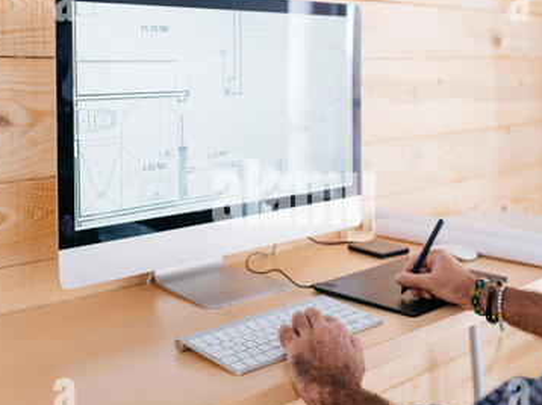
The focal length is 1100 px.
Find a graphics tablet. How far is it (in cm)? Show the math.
Location: (383, 289)
Edge pixels: (315, 286), (506, 278)
Size in the image = √((506 − 315)² + (286 − 278)²) = 191 px
True size ≈ 27.1 cm
Depth = focal length × true size ÷ size in the image = 1100 × 27.1 ÷ 191 = 156.1 cm
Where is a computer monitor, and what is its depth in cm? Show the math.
Location: (202, 133)
Edge pixels: (59, 212), (359, 46)
Size in the image = √((359 − 59)² + (212 − 46)²) = 343 px
True size ≈ 47.2 cm
Depth = focal length × true size ÷ size in the image = 1100 × 47.2 ÷ 343 = 151.4 cm
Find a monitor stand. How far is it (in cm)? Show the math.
Location: (217, 284)
Edge pixels: (155, 278), (288, 287)
Size in the image = √((288 − 155)² + (287 − 278)²) = 133 px
True size ≈ 19.3 cm
Depth = focal length × true size ÷ size in the image = 1100 × 19.3 ÷ 133 = 159.6 cm
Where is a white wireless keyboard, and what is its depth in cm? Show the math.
Location: (265, 334)
Edge pixels: (179, 351), (377, 318)
Size in the image = √((377 − 179)² + (351 − 318)²) = 201 px
True size ≈ 24.8 cm
Depth = focal length × true size ÷ size in the image = 1100 × 24.8 ÷ 201 = 135.7 cm
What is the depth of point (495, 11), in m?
2.25
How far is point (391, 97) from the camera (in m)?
2.02
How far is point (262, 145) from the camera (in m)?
1.59
